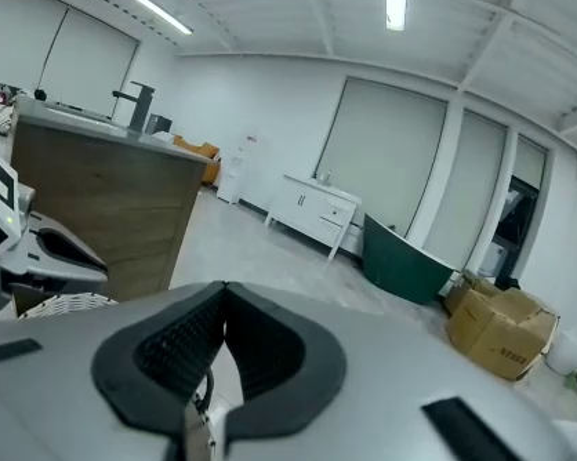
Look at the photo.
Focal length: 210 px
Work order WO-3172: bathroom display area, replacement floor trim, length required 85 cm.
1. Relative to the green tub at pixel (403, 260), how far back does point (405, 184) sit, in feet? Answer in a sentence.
Seen from the camera, point (405, 184) lies further off than the green tub at pixel (403, 260) by about 1.8 feet.
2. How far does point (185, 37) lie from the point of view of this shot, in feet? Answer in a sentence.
The distance from the camera to point (185, 37) is 9.3 feet.
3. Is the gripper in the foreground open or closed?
Closed, or nearly so
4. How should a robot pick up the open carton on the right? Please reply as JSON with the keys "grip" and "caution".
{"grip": "support it from underneath or hold opposite sides with gentle pressure", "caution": "do not lift it by the loose flaps, and check for contents first"}
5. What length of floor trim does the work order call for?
The work order calls for 85 cm of floor trim.
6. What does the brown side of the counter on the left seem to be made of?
Wood or wood-look panels
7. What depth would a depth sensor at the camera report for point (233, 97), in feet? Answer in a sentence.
Seen from the camera, point (233, 97) lies at a depth of 10.7 feet.
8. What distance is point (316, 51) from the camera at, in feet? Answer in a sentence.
From where the picture was taken, point (316, 51) is about 8.4 feet away.
